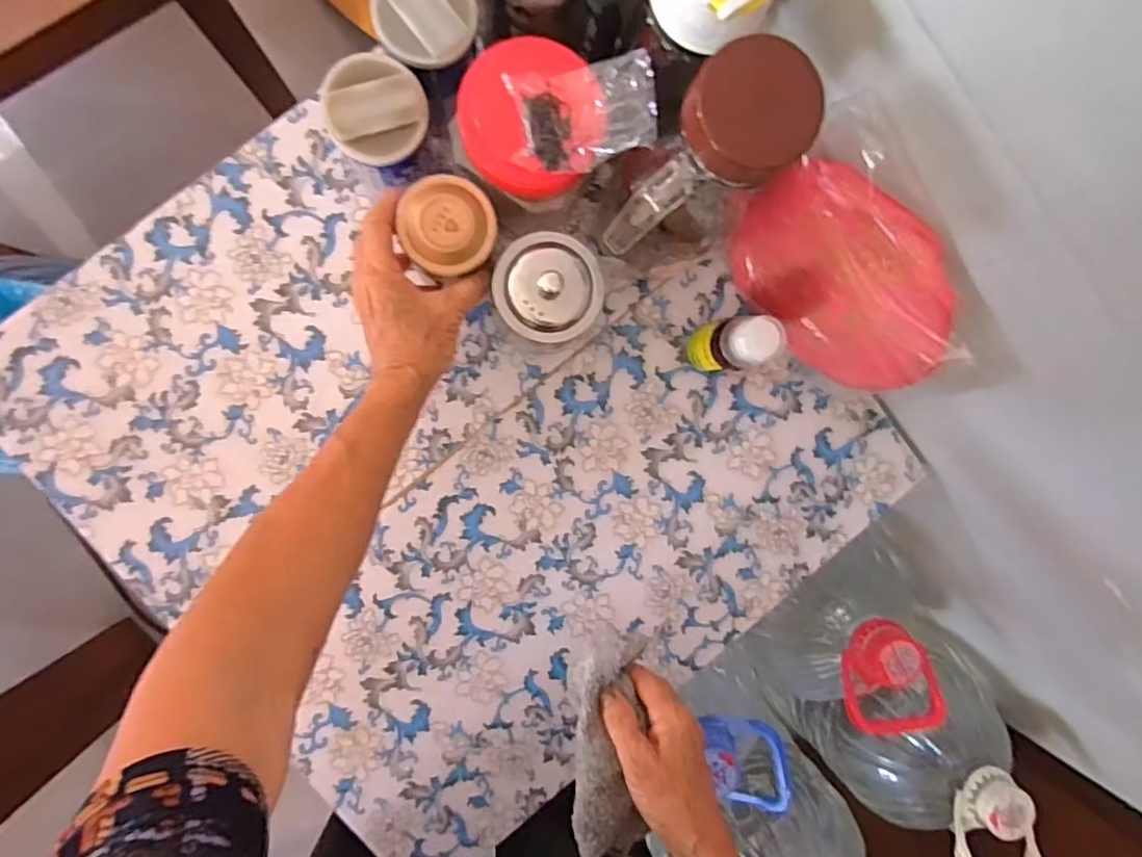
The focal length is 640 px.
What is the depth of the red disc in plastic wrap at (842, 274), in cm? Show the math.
Edge pixels: (767, 183), (934, 370)
True size ~ 18.7 cm
Size in the image = sqrt((934 - 767)**2 + (370 - 183)**2) = 251 px
Distance = focal length * true size / size in the image = 640 * 18.7 / 251 = 47.7 cm
